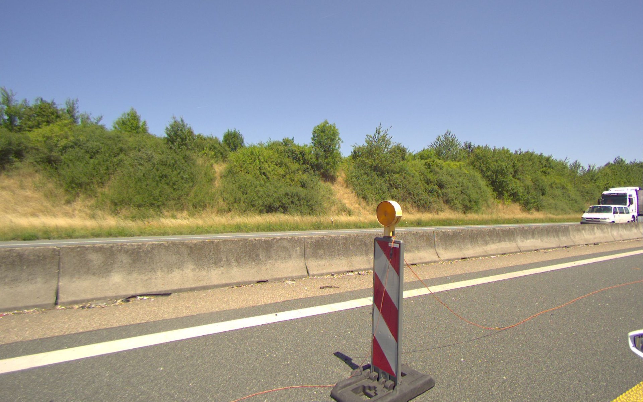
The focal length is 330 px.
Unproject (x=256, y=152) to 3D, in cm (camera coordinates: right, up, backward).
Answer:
(-674, 487, -3278)

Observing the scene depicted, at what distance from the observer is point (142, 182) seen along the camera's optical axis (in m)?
24.0

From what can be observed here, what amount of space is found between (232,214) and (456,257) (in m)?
20.0

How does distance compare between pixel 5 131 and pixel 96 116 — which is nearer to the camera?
pixel 5 131

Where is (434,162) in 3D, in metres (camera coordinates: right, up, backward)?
(15.63, 5.58, -46.77)

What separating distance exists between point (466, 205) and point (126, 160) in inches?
1516

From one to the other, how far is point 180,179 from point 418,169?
30709mm

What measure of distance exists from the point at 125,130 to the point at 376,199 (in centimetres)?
2648

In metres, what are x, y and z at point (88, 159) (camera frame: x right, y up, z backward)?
(-17.62, 3.13, -24.70)

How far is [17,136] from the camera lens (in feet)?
77.4

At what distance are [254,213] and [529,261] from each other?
2147 centimetres

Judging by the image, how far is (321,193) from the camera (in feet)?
111

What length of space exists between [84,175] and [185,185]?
21.9 ft

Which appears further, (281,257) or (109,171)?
(109,171)

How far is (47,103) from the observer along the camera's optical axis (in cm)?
2941

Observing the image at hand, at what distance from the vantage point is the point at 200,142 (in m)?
35.7

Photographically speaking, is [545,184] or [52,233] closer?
[52,233]

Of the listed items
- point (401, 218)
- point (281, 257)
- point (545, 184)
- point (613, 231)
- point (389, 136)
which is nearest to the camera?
point (281, 257)

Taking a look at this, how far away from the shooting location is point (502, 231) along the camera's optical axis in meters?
10.8

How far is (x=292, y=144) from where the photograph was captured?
35.6 m

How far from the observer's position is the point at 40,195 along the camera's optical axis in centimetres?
2194

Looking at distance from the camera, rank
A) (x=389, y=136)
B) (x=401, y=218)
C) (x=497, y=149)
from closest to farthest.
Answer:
1. (x=401, y=218)
2. (x=389, y=136)
3. (x=497, y=149)

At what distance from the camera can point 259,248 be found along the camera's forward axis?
634 cm
